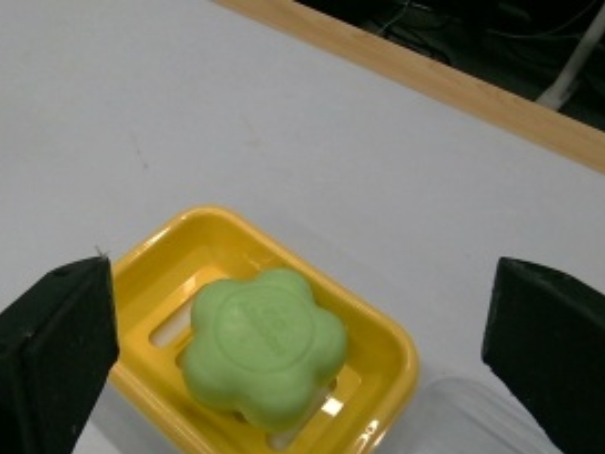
how wide would u say the green flower-shaped soap bar at (x=264, y=355) is
[mm]
=> 59 millimeters
